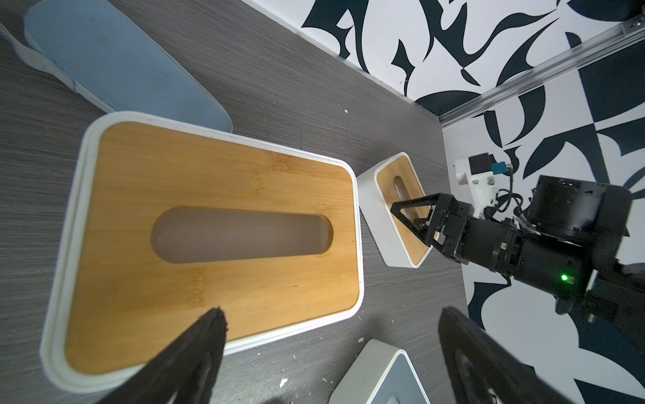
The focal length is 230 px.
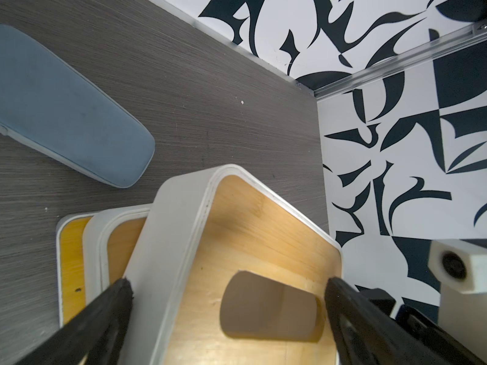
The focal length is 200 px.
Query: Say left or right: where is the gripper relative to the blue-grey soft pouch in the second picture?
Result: Right.
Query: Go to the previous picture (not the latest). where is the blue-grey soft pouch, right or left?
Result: Left.
